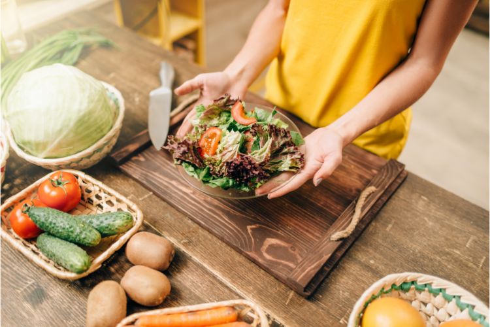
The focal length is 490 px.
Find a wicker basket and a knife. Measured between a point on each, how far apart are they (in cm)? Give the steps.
Wicker basket: pixel (85, 154), depth ≈ 79.1 cm
Knife: pixel (161, 106), depth ≈ 94.1 cm
Offset in the image plane ≈ 13.4 cm
Depth offset = 94.1 - 79.1 = 15.0 cm
Total distance = sqrt(offset in the image plane^2 + depth offset^2) = sqrt(13.4^2 + 15.0^2) = 20.1 cm
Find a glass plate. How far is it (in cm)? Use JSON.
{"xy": [240, 193], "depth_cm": 75.7}
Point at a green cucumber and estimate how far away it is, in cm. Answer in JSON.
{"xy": [64, 225], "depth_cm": 69.4}
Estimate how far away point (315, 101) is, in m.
0.944
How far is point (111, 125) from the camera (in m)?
0.843
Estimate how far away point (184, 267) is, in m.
0.726
